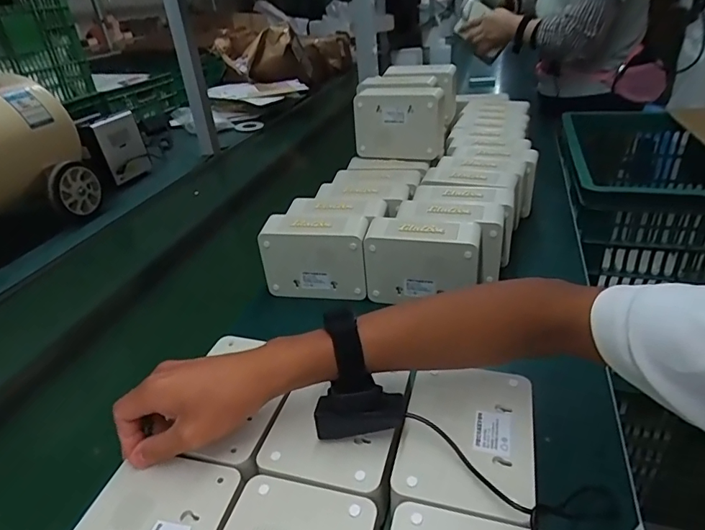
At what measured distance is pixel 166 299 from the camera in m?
1.149

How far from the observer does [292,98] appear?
4.913 feet

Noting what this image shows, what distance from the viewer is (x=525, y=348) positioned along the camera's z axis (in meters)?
0.372

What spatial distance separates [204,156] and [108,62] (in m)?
1.658

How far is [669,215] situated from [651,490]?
0.661m

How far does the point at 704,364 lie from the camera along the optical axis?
0.268 meters

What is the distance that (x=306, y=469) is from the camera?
0.363 metres

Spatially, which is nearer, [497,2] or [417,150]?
[417,150]

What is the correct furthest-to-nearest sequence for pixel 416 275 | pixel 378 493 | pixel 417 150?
pixel 417 150
pixel 416 275
pixel 378 493

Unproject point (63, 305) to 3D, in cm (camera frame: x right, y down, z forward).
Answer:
(-63.7, 9.0, 102.6)

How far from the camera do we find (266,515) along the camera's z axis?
334 mm

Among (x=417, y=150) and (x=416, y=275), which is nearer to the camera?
(x=416, y=275)

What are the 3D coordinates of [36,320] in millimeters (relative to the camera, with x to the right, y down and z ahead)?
(-675, 117, 993)

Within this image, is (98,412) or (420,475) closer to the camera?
(420,475)

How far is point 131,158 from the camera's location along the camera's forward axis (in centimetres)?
104.7

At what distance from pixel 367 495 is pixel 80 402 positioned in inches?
35.98

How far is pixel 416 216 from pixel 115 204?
2.332 feet

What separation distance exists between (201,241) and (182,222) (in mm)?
77

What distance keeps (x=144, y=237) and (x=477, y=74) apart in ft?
3.991

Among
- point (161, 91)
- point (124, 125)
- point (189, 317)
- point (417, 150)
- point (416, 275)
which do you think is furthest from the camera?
point (161, 91)

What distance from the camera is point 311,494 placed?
0.346 metres

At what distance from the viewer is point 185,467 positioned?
1.216 ft

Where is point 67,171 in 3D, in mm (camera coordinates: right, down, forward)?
(-530, -173, 865)
